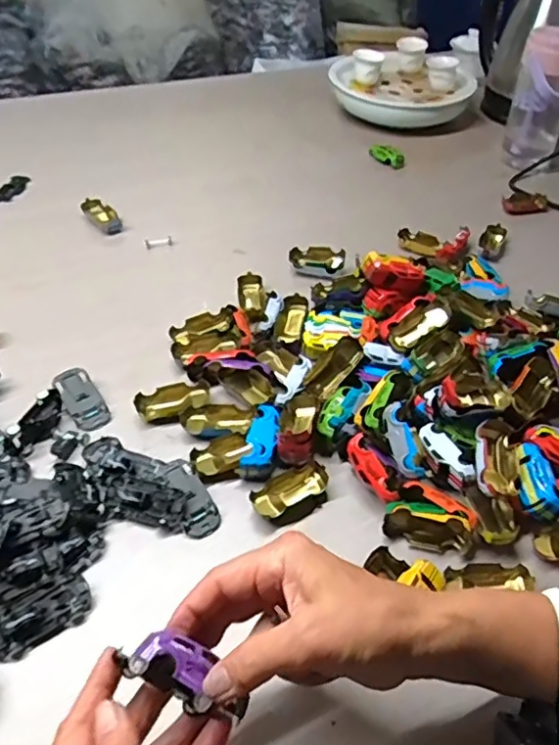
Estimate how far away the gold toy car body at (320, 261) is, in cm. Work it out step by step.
Endpoints: (288, 260), (345, 260)
Actual span ≈ 6.7 cm
Span in the image = 345 - 288 = 57 px
Focal length ≈ 580 px
Depth = focal length * actual span / span in the image = 580 * 6.7 / 57 = 68.2 cm
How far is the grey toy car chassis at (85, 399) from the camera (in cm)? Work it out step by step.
Endpoints: (63, 371), (98, 428)
Actual span ≈ 6.1 cm
Span in the image = sqrt((98 - 63)^2 + (428 - 371)^2) = 67 px
Depth = focal length * actual span / span in the image = 580 * 6.1 / 67 = 52.8 cm
